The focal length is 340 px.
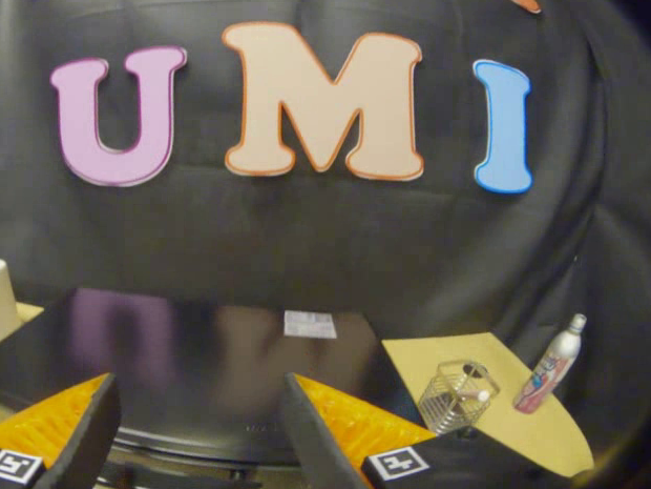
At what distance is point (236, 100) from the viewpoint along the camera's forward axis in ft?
1.71

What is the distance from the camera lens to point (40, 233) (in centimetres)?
52.4

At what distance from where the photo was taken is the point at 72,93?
464 mm

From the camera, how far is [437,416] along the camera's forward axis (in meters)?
0.40

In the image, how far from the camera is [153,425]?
0.515ft

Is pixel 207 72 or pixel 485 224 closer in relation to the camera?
pixel 207 72

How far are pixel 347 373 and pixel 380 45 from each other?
1.944 feet

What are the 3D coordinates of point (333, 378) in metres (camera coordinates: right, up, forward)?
(0.012, -0.111, 0.240)

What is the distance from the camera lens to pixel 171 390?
192mm

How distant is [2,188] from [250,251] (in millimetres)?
563

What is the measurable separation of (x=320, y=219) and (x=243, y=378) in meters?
0.42

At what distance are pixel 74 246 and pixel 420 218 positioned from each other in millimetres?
682

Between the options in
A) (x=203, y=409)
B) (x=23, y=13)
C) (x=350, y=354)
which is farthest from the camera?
(x=23, y=13)

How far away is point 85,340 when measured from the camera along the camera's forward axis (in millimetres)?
217

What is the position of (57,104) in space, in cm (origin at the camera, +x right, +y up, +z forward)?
(-49.1, 32.6, 46.4)

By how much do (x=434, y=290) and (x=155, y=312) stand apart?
1.821ft

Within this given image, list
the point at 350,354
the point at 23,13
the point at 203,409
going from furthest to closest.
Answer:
the point at 23,13 > the point at 350,354 > the point at 203,409

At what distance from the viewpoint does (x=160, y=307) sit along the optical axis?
0.30m

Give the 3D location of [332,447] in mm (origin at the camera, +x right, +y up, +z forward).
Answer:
(8, -70, 90)

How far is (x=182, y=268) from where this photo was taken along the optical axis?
597 millimetres

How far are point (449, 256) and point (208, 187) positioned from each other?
0.49m

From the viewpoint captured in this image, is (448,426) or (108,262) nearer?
(448,426)

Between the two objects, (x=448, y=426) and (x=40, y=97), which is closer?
(x=448, y=426)
